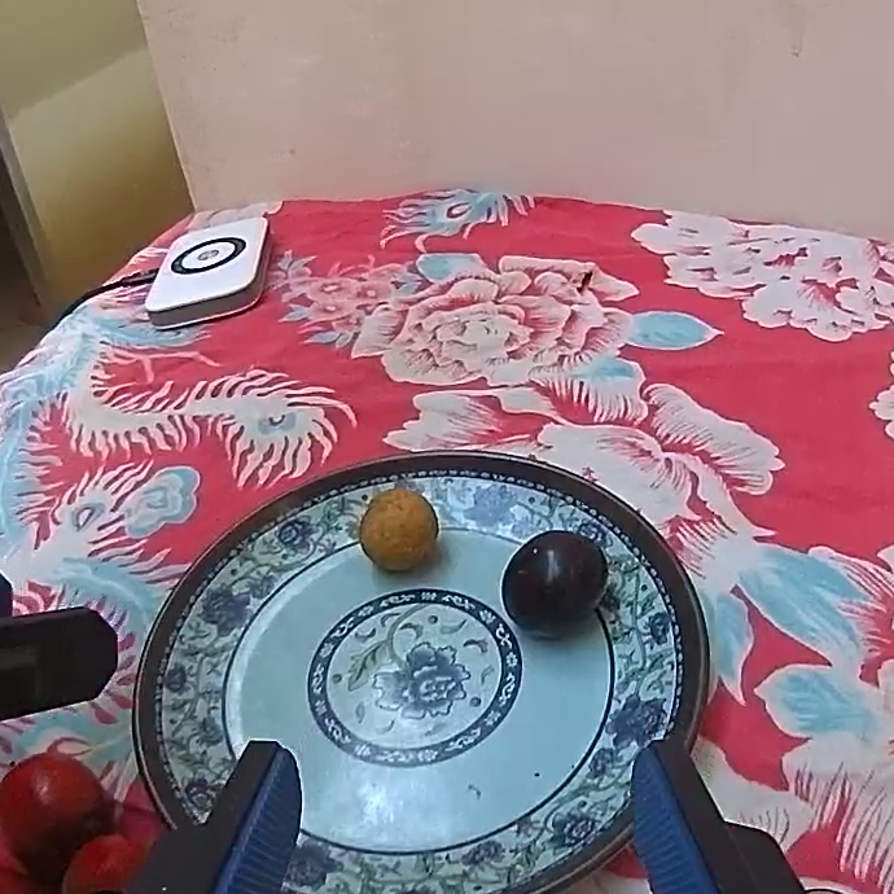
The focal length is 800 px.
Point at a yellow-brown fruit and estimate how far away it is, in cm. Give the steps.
Pixel: (398, 529)
Edge pixels: (380, 493), (418, 569)
Apparent size = √((418 − 380)² + (569 − 493)²) = 85 px
Physical size ≈ 2.4 cm
Distance from the camera = focal length × physical size ÷ apparent size = 800 × 2.4 ÷ 85 = 22.6 cm
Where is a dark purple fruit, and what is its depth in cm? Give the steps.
Pixel: (553, 587)
Edge pixels: (502, 583), (607, 583)
Apparent size = 607 − 502 = 105 px
Physical size ≈ 2.6 cm
Distance from the camera = focal length × physical size ÷ apparent size = 800 × 2.6 ÷ 105 = 19.8 cm
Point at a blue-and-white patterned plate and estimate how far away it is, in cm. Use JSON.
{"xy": [262, 578], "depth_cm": 23.4}
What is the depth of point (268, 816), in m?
0.101
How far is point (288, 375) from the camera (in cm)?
32.2
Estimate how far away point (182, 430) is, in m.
0.300
